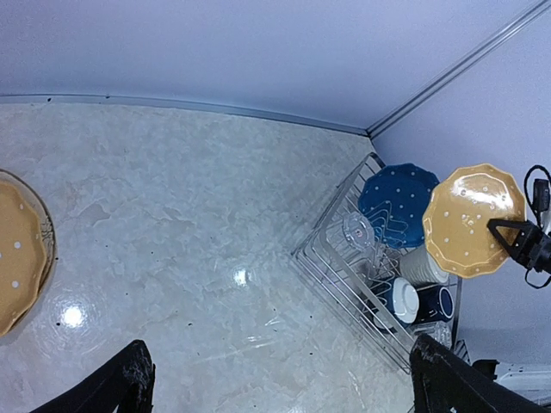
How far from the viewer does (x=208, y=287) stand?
1.315 feet

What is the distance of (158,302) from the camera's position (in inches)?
13.80

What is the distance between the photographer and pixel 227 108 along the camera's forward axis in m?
0.591

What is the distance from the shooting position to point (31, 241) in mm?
260

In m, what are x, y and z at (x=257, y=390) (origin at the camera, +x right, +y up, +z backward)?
(-0.026, -0.253, -0.369)

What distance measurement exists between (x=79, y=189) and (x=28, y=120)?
14.5cm

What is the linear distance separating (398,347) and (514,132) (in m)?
0.625

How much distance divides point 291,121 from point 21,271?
2.026 ft

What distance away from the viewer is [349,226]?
0.448m

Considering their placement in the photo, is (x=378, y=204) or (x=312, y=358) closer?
(x=312, y=358)

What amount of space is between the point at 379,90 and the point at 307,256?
0.506 m

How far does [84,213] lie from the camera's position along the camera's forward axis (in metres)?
0.339

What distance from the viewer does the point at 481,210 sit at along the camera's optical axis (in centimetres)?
42.0

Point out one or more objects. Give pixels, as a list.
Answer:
- rack [331, 275]

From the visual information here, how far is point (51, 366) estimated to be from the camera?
23.7 centimetres

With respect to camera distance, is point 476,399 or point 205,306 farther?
point 205,306

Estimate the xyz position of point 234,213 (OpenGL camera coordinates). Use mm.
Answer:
(-67, -11, -481)
